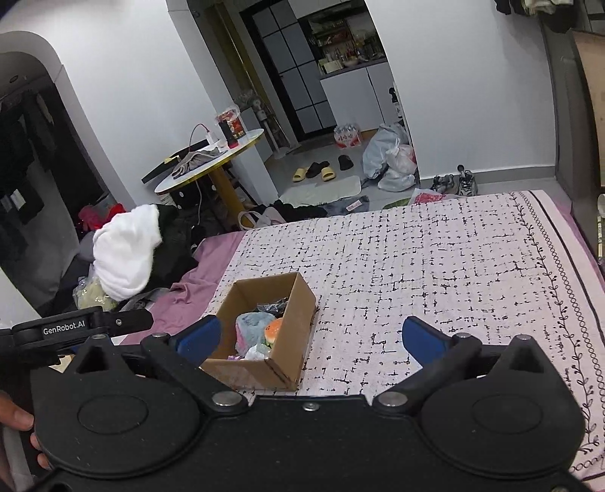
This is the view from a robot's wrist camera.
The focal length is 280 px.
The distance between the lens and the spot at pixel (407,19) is 98.8 cm.
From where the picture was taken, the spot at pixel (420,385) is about 6.1 cm away.
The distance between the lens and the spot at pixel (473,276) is 46.4 cm.
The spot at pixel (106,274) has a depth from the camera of 79.4 cm.
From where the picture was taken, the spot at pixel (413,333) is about 11.3 cm away.
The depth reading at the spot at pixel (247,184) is 197.6 cm.
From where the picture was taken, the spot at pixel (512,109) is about 109.1 cm away.
